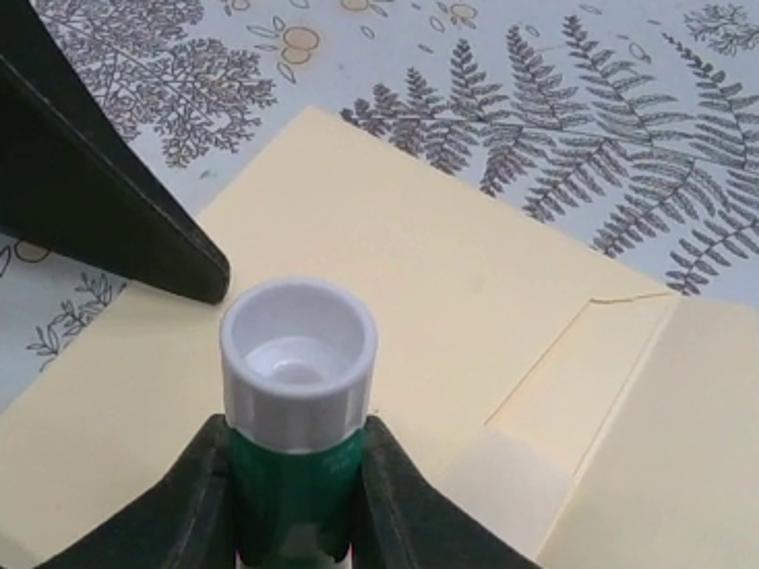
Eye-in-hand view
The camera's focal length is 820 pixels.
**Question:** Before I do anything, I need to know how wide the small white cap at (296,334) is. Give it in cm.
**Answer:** 2 cm

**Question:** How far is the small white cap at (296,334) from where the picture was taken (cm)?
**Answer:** 10 cm

